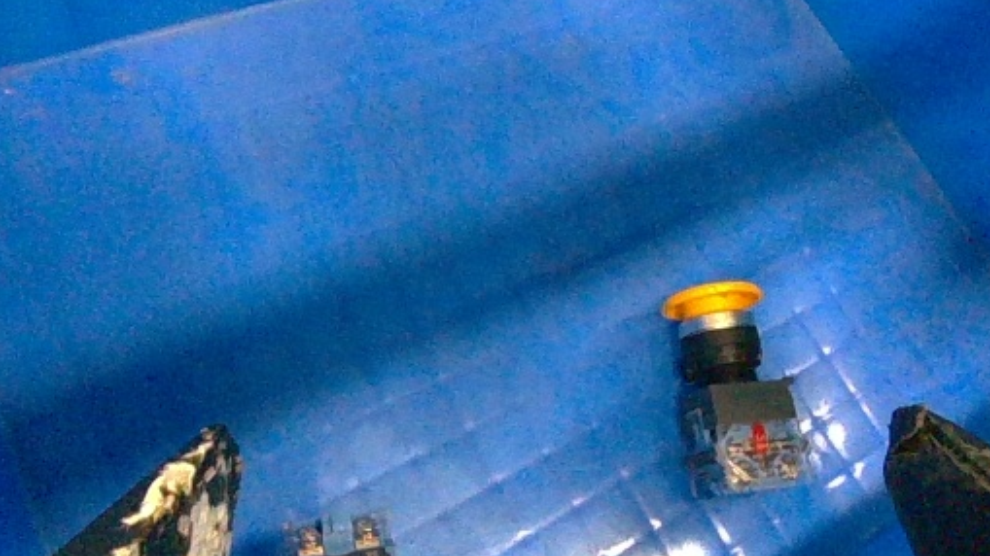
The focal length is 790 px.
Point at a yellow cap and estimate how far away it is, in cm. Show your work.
Location: (716, 296)
Opposite edges: (663, 308), (761, 290)
Apparent size = √((761 - 663)² + (308 - 290)²) = 100 px
True size ≈ 3.6 cm
Distance = focal length · true size / apparent size = 790 · 3.6 / 100 = 28.4 cm
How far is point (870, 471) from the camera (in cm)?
31.5
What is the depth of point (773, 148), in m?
0.366
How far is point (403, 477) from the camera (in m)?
0.267
